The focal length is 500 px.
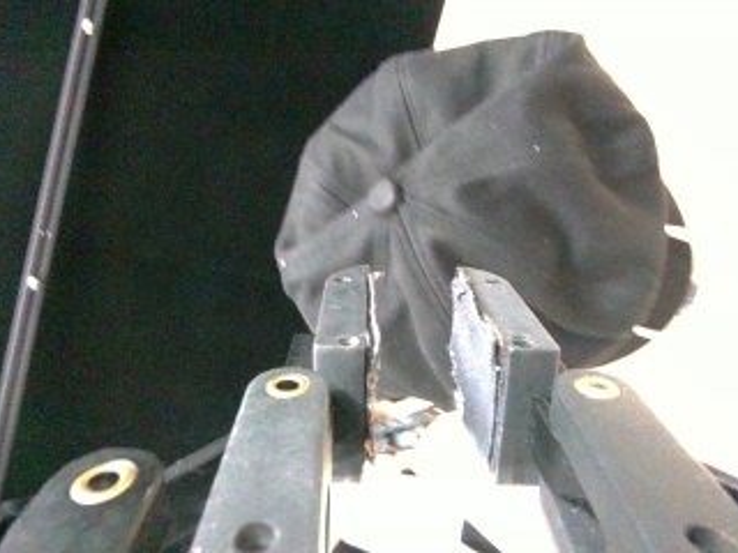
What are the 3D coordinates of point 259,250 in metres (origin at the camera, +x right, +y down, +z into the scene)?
(-0.290, -0.070, 1.331)

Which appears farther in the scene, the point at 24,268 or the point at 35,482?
the point at 35,482

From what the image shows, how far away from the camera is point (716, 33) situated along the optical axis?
36.1 cm

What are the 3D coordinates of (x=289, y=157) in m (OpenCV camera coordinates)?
(-0.208, -0.311, 1.310)

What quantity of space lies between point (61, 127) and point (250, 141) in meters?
0.410

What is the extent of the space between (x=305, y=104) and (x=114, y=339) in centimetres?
75.7

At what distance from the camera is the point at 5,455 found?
1.105m

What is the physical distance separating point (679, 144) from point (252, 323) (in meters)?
1.163

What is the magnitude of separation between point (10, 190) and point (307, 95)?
2.311ft

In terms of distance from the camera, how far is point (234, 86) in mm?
1210

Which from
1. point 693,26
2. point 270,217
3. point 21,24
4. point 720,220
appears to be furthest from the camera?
point 270,217

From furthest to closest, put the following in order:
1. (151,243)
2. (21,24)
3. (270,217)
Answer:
1. (270,217)
2. (151,243)
3. (21,24)

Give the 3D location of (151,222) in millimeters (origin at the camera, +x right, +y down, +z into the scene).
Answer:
(-520, -129, 1192)

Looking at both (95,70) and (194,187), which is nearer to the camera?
(95,70)

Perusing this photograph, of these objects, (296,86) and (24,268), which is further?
(296,86)

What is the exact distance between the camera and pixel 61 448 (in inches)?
47.71

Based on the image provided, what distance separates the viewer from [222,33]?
1172mm

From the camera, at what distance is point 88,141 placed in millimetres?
1091

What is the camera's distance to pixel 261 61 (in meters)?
1.227

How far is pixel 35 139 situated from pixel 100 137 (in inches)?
4.83

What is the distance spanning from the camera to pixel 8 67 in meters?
0.985

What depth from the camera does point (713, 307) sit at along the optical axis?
33.2cm

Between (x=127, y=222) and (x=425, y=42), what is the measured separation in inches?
36.55
